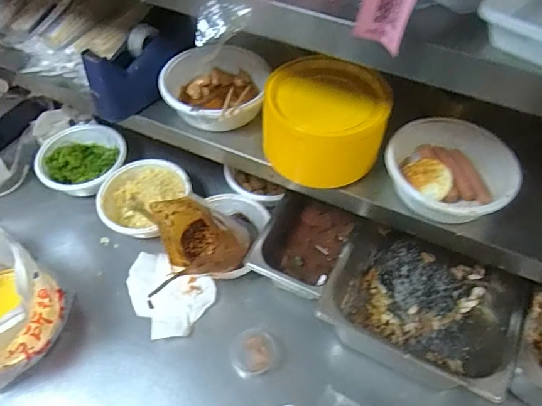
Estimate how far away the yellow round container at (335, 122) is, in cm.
60.6
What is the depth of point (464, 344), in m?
0.700
